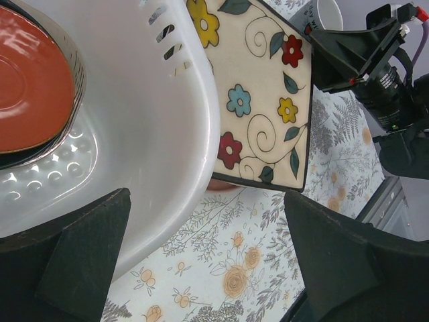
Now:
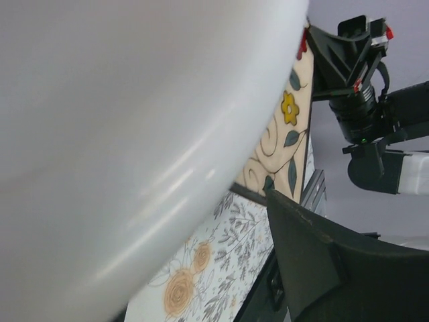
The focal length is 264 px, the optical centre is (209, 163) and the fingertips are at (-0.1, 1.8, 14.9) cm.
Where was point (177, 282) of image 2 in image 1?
[233, 274]
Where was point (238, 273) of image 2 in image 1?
[290, 273]
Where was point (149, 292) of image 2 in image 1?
[212, 279]
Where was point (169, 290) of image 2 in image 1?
[227, 279]
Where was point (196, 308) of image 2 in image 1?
[250, 295]
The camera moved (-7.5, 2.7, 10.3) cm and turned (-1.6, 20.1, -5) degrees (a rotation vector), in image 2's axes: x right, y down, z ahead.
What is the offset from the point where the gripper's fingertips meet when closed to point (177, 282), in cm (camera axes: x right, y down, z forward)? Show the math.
Match in image 1: (233, 274)
Lens distortion: small
Without the rotation = (233, 274) rotated by (1.6, -20.1, 5) degrees = (129, 267)
Disparity in x = 129 − 177 = -48 px
Pixels from centre = 129 − 209 = -80 px
Depth = (focal length × move right − pixels from centre × move ahead) ÷ disparity = (264 × (-7.5) − (-80) × 10.3) ÷ (-48) = (-1980 − (-824)) ÷ (-48) = -1156 ÷ (-48) = 24.1 cm
Right of the camera = (x − centre x) × depth ÷ focal length = (177 − 209) × 24.1 ÷ 264 = -2.9 cm
Down from the camera = (y − centre y) × depth ÷ focal length = (282 − 163) × 24.1 ÷ 264 = 10.9 cm
Offset = (right, down, depth) − fingertips = (-2.9, 10.9, 24.1) − (-0.1, 1.8, 14.9) = (-2.8, 9.1, 9.2) cm
Is that point where the fingertips would close? no
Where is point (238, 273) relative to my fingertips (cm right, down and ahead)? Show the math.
Match in image 1: (290, 273)
Lens distortion: small
Without the rotation = (290, 273) rotated by (1.6, -20.1, 5) degrees = (186, 263)
Disparity in x = 186 − 238 = -52 px
Pixels from centre = 186 − 209 = -23 px
Depth = (focal length × move right − pixels from centre × move ahead) ÷ disparity = (264 × (-7.5) − (-23) × 10.3) ÷ (-52) = (-1980 − (-236.9)) ÷ (-52) = -1743.1 ÷ (-52) = 33.5 cm
Right of the camera = (x − centre x) × depth ÷ focal length = (238 − 209) × 33.5 ÷ 264 = 3.7 cm
Down from the camera = (y − centre y) × depth ÷ focal length = (273 − 163) × 33.5 ÷ 264 = 14.0 cm
Offset = (right, down, depth) − fingertips = (3.7, 14.0, 33.5) − (-0.1, 1.8, 14.9) = (3.8, 12.2, 18.6) cm
Is that point where the fingertips would close? no
